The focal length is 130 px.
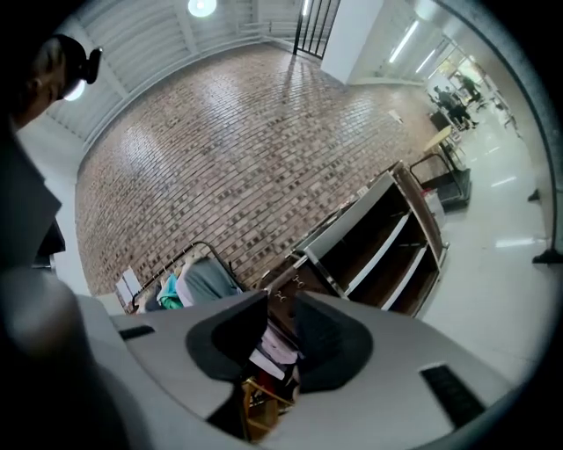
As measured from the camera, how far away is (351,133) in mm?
1300

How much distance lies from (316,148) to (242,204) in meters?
0.916

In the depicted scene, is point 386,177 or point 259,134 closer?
point 386,177

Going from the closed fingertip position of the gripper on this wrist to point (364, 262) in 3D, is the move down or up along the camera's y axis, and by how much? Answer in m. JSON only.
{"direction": "down", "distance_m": 0.162}

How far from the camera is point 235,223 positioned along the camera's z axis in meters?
1.052

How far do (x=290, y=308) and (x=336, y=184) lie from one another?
1.098 meters

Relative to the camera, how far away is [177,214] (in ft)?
3.340

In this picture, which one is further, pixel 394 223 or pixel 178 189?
pixel 178 189

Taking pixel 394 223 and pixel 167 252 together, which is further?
pixel 167 252

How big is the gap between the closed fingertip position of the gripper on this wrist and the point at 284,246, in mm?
961

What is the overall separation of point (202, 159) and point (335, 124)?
59.78 inches

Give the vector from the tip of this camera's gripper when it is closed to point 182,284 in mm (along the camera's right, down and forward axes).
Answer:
(-498, 260, 448)

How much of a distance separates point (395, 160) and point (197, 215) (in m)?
2.353

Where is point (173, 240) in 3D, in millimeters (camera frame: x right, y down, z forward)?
(-950, 151, 985)

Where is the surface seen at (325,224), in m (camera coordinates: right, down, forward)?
(0.264, 0.007, 0.764)

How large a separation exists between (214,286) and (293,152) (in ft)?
4.155

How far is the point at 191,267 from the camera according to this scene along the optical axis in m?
0.645

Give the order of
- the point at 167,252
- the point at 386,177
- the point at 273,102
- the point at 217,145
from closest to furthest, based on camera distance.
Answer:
1. the point at 386,177
2. the point at 167,252
3. the point at 217,145
4. the point at 273,102

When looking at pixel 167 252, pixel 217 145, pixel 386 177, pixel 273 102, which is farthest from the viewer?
pixel 273 102

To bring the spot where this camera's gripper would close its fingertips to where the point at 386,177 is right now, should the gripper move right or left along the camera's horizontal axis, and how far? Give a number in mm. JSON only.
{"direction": "right", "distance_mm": 651}

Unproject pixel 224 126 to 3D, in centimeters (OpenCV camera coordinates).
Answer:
(-60.4, -104.2, 117.5)

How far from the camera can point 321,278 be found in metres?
0.564

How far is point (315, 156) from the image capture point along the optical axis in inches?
47.15

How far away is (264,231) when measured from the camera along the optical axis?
3.484ft

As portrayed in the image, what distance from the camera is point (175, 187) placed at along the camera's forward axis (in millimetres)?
1049

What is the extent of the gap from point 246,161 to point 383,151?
5.401 ft

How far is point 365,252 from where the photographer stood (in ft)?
2.391
